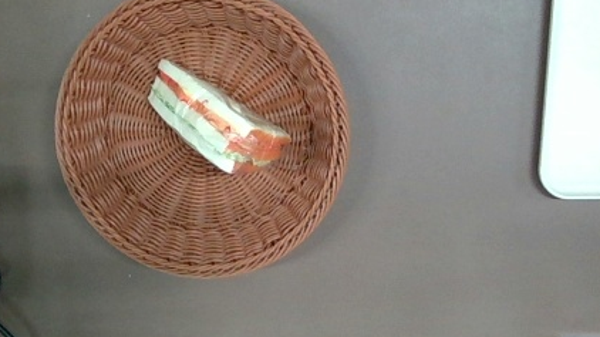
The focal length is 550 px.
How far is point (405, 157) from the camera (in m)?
0.602
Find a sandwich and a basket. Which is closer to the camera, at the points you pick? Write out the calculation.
Sandwich: at (219, 117), depth: about 48.6 cm
Basket: at (110, 175), depth: about 58.2 cm
Comparison: 48.6 < 58.2
Answer: sandwich
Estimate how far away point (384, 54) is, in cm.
58.6
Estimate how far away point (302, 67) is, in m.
0.555
